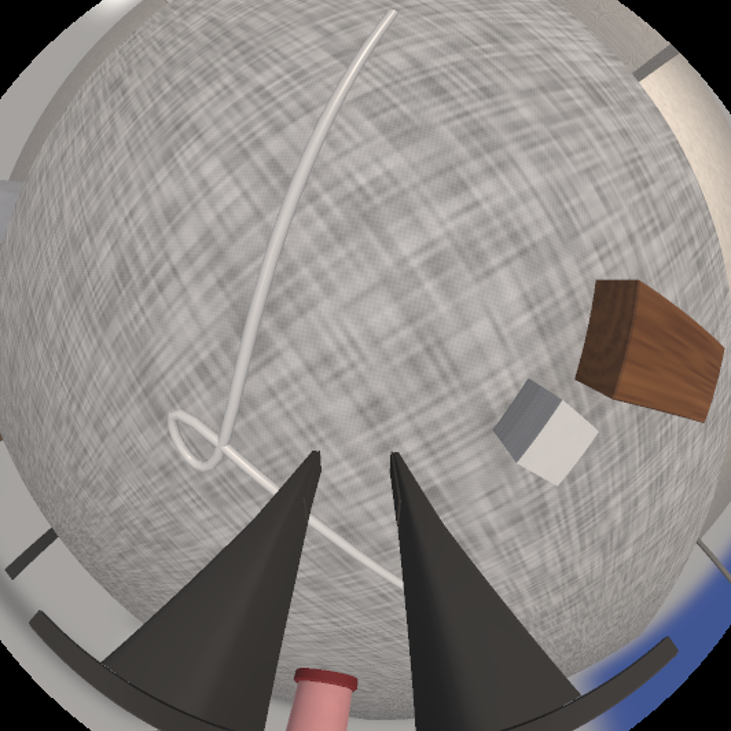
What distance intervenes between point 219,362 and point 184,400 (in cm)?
3.2

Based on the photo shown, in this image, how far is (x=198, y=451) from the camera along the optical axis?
0.124 m

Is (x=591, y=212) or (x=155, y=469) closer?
(x=591, y=212)

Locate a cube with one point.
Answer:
[544, 433]

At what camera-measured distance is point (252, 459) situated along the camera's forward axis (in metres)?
0.122

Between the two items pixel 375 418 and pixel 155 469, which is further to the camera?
pixel 155 469

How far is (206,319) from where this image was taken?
107 millimetres

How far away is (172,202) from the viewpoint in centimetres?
9.5

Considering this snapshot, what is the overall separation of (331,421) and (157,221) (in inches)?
5.09

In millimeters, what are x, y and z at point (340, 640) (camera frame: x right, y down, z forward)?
(-22, 256, 170)

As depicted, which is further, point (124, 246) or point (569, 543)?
point (569, 543)

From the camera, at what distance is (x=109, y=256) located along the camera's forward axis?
103mm

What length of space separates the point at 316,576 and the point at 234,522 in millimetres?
63

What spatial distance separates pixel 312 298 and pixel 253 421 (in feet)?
0.197

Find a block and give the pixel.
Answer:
(647, 352)

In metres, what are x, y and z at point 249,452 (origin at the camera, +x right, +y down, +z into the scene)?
(-0.055, 0.041, 0.121)

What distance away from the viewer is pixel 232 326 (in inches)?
4.22

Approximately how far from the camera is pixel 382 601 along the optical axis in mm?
145

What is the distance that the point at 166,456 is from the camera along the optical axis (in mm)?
128
